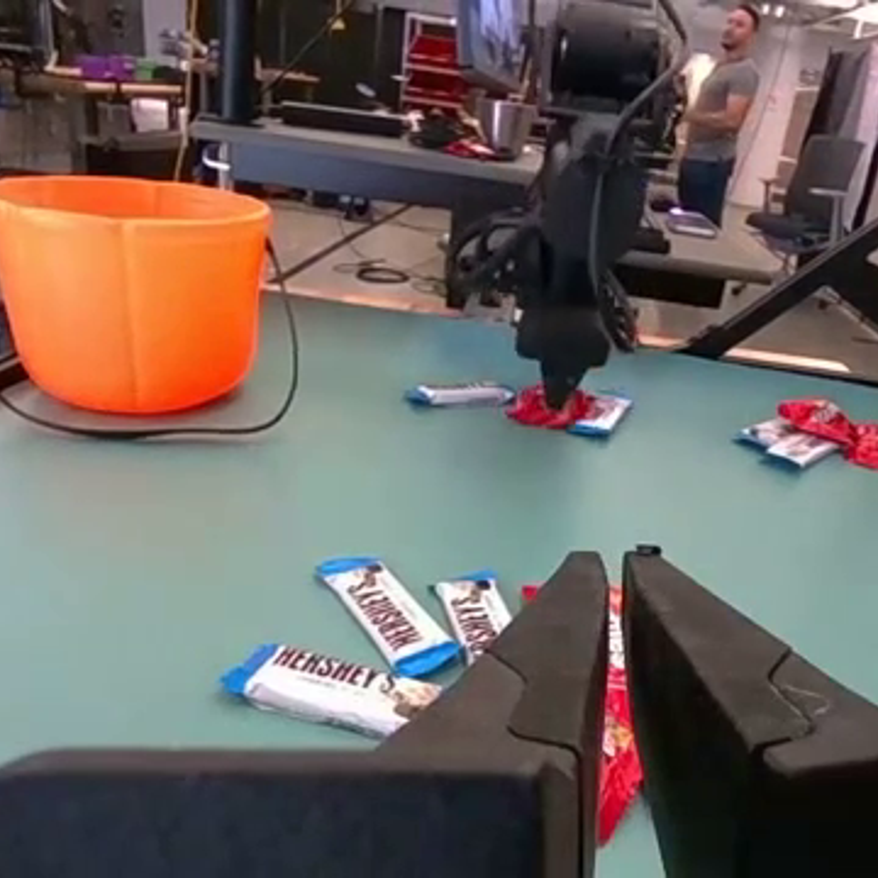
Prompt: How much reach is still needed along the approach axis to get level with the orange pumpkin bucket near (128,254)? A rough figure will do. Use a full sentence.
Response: Along the gripper's pointing direction, the orange pumpkin bucket near (128,254) lies ahead of the fingertips by 37 cm.

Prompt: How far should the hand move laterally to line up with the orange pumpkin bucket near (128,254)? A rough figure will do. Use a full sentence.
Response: To be in line with the orange pumpkin bucket near (128,254), the fingertips should slide 25 cm left.

